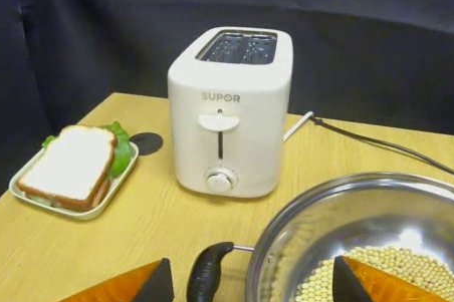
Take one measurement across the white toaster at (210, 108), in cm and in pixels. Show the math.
Physical span: about 11.2 cm
Opposite edges: (169, 104), (285, 117)
Span in pixels = sqrt((285 - 169)^2 + (117 - 104)^2) = 117 px
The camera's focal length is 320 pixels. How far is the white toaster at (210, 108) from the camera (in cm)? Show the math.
Distance from the camera = focal length * physical span / span in pixels = 320 * 11.2 / 117 = 30.6 cm
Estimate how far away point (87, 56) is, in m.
0.59
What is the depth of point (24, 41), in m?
0.51
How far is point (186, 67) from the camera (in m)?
0.30
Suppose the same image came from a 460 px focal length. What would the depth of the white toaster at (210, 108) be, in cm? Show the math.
Distance from the camera = focal length * physical span / span in pixels = 460 * 11.2 / 117 = 44.0 cm
